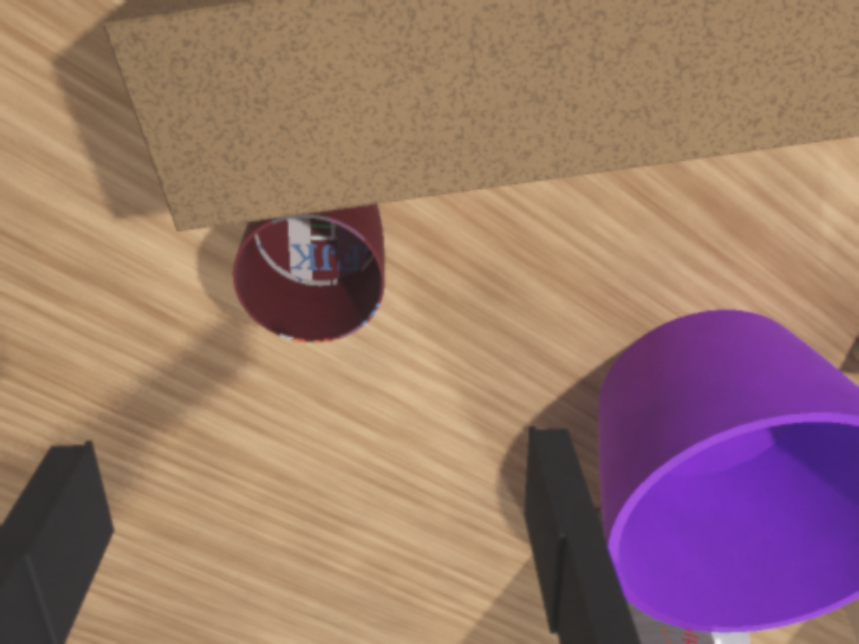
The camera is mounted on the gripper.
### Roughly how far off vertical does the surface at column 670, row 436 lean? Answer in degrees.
6

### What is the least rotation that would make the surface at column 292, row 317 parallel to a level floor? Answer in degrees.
89

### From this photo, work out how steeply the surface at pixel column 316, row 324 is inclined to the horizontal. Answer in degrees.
90

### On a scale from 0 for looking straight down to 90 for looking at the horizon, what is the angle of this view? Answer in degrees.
35

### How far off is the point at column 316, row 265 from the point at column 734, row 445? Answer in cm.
20.8

